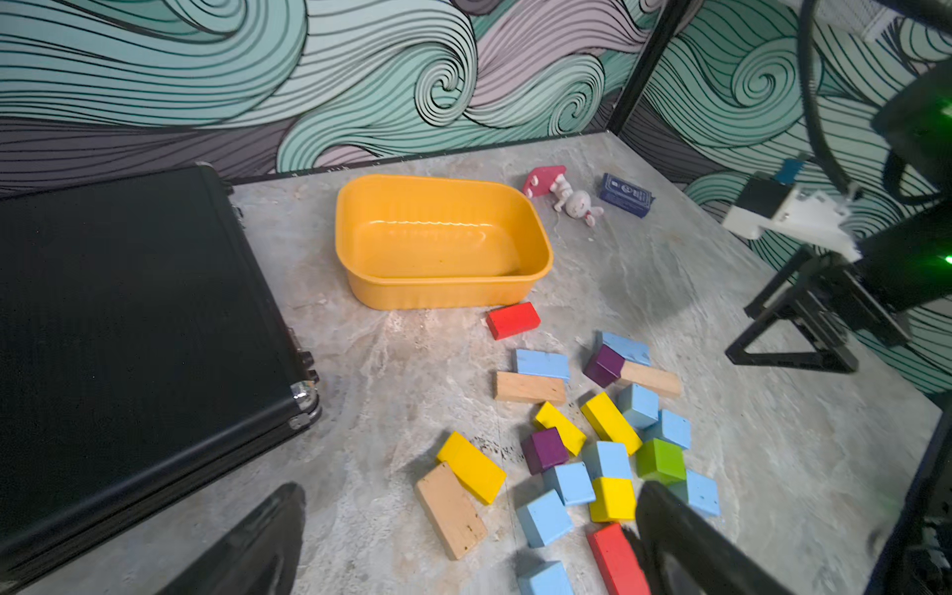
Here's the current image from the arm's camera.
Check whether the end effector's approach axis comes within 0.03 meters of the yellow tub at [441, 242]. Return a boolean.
false
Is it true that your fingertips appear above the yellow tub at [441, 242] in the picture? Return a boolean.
false
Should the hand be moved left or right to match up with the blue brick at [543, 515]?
right
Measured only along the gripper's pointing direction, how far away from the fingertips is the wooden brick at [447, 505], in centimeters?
10.4 centimeters
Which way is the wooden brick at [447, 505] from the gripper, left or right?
left
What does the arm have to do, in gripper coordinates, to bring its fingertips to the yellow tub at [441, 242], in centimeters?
left 3.9 centimeters, down 5.0 centimeters and forward 38.1 centimeters
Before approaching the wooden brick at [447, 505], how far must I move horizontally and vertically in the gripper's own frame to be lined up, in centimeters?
left 1.7 centimeters and down 16.2 centimeters
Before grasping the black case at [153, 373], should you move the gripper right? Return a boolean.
false
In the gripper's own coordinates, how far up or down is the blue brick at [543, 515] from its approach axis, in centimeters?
down 17.8 centimeters
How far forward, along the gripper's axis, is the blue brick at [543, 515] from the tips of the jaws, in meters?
0.106 meters
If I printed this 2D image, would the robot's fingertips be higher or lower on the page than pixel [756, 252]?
lower
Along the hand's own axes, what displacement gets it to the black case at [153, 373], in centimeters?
left 22.6 centimeters, down 6.1 centimeters and forward 12.9 centimeters
